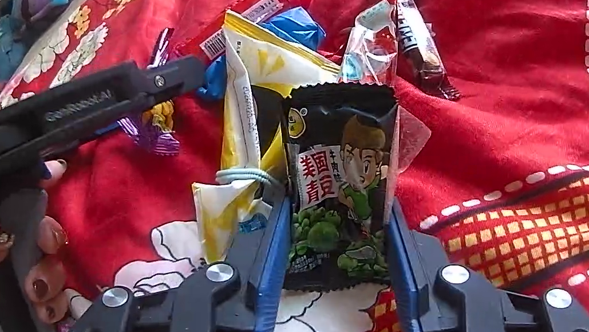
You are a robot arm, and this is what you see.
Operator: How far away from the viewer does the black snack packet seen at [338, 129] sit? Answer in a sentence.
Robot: The depth of the black snack packet seen at [338, 129] is 11.2 centimetres.
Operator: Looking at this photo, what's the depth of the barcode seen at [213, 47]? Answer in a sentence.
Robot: In camera coordinates, the barcode seen at [213, 47] has a depth of 19.6 centimetres.
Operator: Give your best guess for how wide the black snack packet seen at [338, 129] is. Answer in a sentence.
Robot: In reality, the black snack packet seen at [338, 129] is 3.3 centimetres wide.
